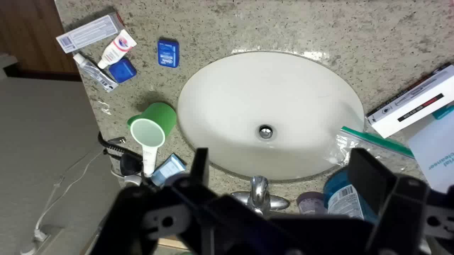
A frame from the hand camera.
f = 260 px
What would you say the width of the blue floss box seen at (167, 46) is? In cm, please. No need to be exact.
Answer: 4 cm
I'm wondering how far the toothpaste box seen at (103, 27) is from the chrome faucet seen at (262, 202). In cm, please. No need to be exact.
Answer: 50 cm
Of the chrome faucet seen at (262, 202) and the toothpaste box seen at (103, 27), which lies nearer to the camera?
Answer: the toothpaste box
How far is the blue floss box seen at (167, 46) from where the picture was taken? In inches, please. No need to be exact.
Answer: 20 in
